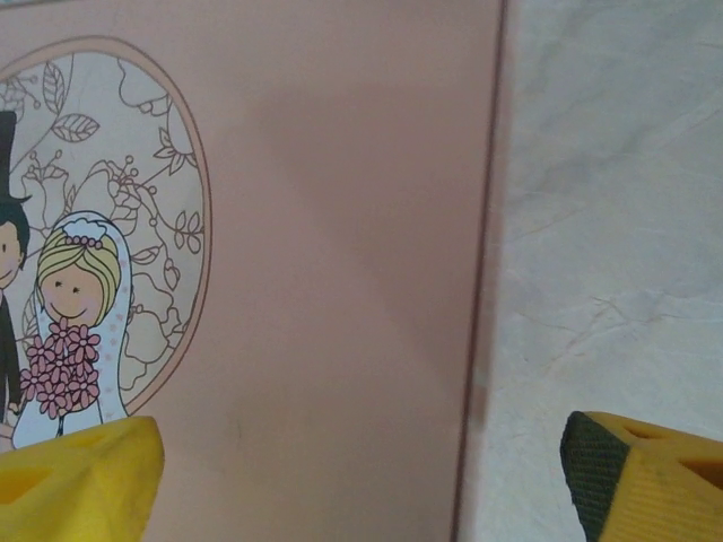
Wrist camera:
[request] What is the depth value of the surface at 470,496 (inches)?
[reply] 7 inches
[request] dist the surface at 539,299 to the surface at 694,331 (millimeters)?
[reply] 50 millimeters
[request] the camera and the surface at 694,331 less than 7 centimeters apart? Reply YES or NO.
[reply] NO
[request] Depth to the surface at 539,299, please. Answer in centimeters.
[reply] 17 centimeters
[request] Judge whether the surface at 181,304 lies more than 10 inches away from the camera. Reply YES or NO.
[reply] NO
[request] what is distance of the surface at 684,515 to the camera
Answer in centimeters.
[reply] 6 centimeters
